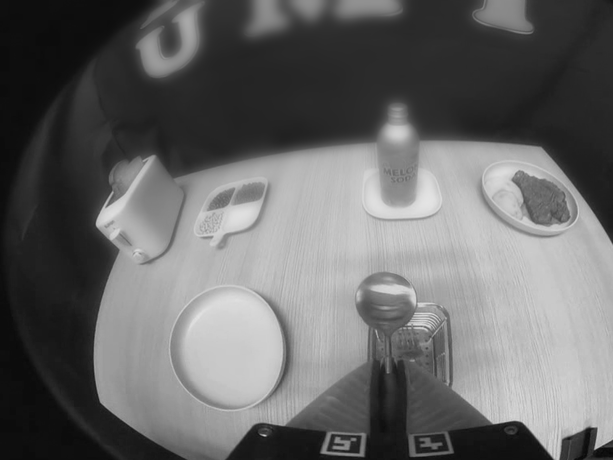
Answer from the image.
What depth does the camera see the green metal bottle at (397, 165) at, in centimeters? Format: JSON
{"answer_cm": 34.1}
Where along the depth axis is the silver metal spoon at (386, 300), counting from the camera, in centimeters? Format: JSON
{"answer_cm": 14.4}
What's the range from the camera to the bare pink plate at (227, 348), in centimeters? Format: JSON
{"answer_cm": 33.6}
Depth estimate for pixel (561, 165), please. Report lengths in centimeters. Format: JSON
{"answer_cm": 49.2}
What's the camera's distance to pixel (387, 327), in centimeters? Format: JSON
{"answer_cm": 14.2}
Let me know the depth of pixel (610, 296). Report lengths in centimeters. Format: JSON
{"answer_cm": 17.8}
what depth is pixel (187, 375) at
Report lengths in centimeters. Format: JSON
{"answer_cm": 31.0}
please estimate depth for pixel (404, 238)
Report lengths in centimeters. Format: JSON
{"answer_cm": 37.9}
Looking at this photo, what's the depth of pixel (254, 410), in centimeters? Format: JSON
{"answer_cm": 26.7}
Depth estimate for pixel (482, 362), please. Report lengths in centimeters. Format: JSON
{"answer_cm": 21.7}
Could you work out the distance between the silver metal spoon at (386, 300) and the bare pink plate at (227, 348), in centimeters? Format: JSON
{"answer_cm": 29.2}
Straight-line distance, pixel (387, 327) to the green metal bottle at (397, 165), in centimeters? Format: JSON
{"answer_cm": 27.3}
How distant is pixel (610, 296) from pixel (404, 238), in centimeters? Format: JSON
{"answer_cm": 37.0}
